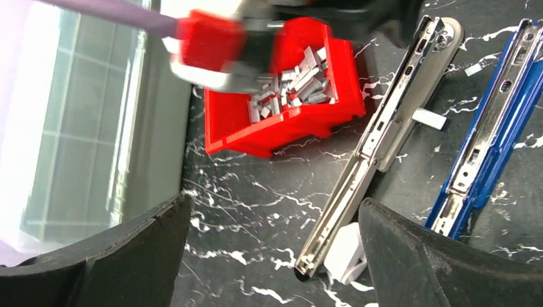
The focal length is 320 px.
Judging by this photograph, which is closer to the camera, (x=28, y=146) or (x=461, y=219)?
(x=461, y=219)

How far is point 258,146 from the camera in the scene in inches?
15.39

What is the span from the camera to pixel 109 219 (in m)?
0.43

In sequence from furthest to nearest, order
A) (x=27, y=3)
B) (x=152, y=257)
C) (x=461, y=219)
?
(x=27, y=3), (x=461, y=219), (x=152, y=257)

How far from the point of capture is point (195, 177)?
1.702 feet

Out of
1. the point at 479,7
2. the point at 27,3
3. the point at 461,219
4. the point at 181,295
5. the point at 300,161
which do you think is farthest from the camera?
the point at 27,3

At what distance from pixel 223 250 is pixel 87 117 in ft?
0.84

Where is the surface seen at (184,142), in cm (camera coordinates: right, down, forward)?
(-14.8, -1.9, 54.5)

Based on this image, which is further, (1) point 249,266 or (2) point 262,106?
(2) point 262,106

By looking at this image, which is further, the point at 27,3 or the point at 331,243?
the point at 27,3

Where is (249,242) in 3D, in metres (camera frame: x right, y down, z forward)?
(-0.029, 0.116, 0.413)

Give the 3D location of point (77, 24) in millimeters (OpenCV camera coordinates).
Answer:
(-260, -172, 433)

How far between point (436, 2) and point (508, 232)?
221 mm

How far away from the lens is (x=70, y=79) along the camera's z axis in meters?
0.42

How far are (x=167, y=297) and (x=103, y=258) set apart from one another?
0.05 meters

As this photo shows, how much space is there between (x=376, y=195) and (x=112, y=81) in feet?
1.27

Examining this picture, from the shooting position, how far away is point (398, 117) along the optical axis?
30.0 cm

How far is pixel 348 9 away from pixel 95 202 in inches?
16.14

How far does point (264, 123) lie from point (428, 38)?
169 millimetres

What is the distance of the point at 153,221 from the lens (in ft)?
0.35

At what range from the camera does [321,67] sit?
379 millimetres

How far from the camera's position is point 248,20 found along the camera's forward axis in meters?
0.12

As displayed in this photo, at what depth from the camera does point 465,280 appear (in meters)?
0.06
